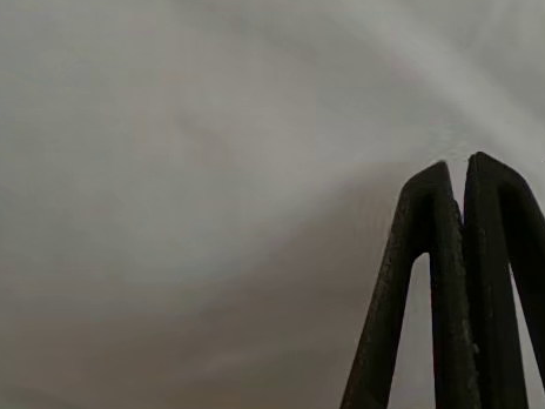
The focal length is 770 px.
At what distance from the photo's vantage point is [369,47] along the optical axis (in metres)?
0.127

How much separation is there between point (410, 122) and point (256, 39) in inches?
1.14

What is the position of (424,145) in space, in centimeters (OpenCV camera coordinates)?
(2.6, -1.0, 12.9)

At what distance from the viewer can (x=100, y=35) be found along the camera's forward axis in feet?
0.428

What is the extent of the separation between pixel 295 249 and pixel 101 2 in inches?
2.02

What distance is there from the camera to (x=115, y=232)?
13.6cm

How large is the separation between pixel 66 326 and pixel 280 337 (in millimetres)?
39

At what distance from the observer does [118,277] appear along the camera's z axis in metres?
0.139

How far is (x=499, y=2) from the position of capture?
12.6 centimetres

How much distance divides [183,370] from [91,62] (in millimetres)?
59

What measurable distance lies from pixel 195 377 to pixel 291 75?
0.201 ft

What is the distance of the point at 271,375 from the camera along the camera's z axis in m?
0.146

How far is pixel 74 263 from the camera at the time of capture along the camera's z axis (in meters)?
0.139

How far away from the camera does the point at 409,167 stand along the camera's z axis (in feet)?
0.425

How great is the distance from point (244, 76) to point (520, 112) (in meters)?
0.047

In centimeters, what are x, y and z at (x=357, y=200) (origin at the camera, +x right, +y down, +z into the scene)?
(1.5, -0.1, 13.1)

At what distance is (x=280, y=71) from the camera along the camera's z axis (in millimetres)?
129

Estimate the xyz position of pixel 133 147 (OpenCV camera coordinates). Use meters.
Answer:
(-0.023, -0.009, 0.133)
